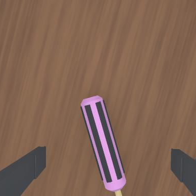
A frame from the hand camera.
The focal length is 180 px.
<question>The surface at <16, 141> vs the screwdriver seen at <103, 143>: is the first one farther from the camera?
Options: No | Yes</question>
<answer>Yes</answer>
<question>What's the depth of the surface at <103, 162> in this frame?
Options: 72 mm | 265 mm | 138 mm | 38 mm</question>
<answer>138 mm</answer>
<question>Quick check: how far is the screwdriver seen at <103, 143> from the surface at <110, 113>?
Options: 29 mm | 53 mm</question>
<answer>29 mm</answer>
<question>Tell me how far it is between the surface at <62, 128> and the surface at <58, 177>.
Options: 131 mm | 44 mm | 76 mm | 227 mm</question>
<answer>44 mm</answer>
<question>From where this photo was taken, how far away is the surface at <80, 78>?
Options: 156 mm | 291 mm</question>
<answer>156 mm</answer>
